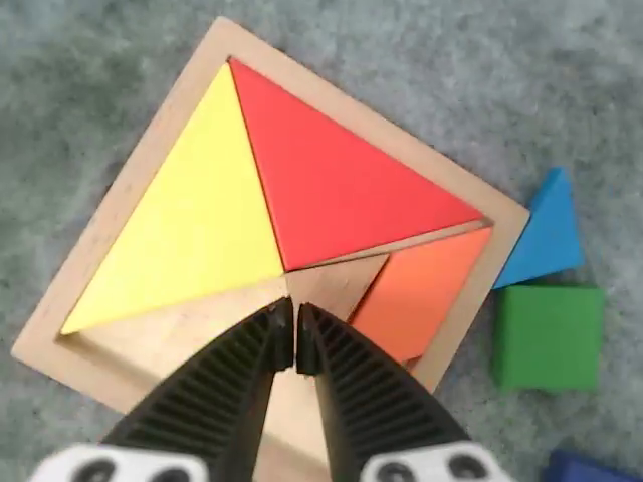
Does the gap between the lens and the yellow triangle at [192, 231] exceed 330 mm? no
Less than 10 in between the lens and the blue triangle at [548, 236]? yes
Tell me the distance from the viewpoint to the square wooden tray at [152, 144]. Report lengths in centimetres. 14.4 cm or so.
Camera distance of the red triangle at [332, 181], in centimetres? Roughly 15.0 cm.
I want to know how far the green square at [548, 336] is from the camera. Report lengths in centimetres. The depth is 16.0 cm.
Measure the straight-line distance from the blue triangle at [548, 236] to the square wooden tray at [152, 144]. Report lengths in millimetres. That's roughly 136 mm.
